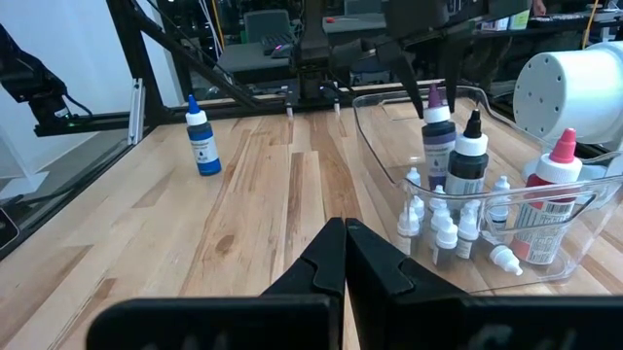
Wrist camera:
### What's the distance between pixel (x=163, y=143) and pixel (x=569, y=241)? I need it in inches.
25.5 in

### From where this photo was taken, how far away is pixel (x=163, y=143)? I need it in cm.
63.0 cm

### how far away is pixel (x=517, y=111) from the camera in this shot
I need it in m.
0.377 m

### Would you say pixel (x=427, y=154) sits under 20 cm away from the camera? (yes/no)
no

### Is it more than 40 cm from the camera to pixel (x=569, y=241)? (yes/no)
no

